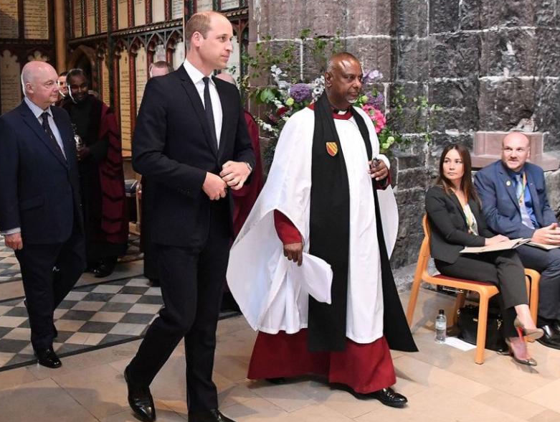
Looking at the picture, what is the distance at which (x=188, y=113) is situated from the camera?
283 centimetres

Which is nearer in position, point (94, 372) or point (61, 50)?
point (94, 372)

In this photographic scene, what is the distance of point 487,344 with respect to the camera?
414 cm

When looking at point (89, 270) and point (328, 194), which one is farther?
point (89, 270)

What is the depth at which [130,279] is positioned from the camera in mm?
5583

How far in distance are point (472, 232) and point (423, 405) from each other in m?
1.27

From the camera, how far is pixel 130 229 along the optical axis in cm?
765

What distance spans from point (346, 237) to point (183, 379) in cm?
109

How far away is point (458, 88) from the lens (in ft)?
17.9

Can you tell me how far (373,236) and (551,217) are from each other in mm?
1686

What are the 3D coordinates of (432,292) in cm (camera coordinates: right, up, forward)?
(109, -58, 527)

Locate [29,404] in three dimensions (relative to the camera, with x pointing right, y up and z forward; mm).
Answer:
(-1135, -877, 3303)

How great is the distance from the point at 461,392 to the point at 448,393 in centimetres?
7

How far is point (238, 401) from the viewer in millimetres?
3377

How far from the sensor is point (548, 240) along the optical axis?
4245 millimetres

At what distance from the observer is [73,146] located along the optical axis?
4.00 metres

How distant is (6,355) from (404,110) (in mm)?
3236

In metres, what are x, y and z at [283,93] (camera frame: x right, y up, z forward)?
(0.02, 0.77, 4.85)

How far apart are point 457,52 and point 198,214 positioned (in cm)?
323

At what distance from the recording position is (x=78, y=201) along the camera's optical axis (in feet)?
12.9

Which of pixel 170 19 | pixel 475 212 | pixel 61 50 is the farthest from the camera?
pixel 61 50

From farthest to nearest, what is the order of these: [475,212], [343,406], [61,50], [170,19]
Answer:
[61,50] > [170,19] > [475,212] > [343,406]
